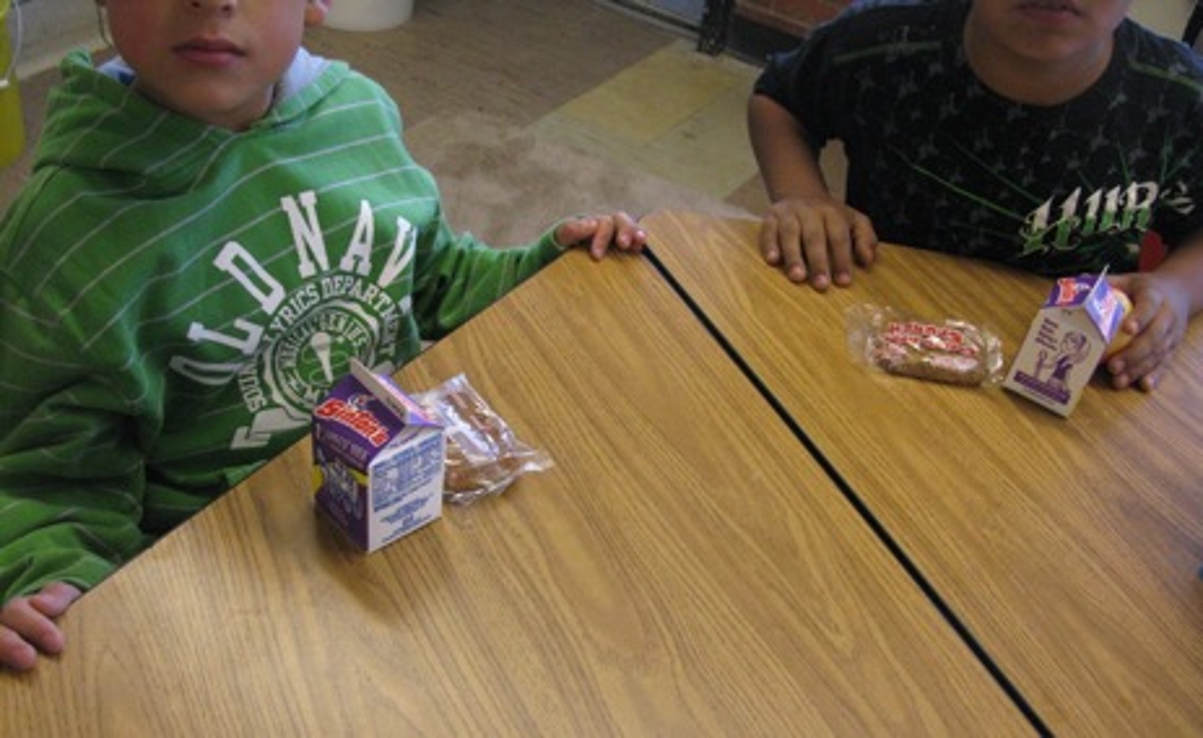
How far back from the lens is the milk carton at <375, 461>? Somewhere near 996 mm.
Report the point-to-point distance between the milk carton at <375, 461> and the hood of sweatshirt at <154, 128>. About 298 mm apart.
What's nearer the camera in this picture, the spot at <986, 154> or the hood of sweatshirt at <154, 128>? Looks like the hood of sweatshirt at <154, 128>.
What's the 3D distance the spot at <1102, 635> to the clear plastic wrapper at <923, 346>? That's roughly 267 mm.
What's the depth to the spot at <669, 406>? 1166 mm or so.
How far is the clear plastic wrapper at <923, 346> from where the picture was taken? Its depth is about 1250 mm.
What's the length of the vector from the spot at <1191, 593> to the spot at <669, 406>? Estimated: 372 mm.
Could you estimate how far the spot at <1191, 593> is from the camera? Roughly 1118 mm.
